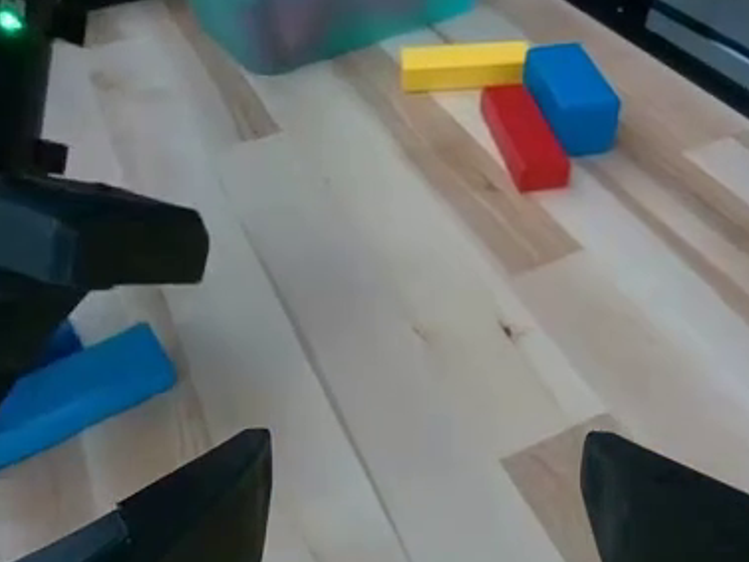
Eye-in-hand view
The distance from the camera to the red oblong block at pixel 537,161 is 303 mm.
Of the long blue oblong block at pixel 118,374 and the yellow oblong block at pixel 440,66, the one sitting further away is the yellow oblong block.
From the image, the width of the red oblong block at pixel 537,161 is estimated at 25 mm.
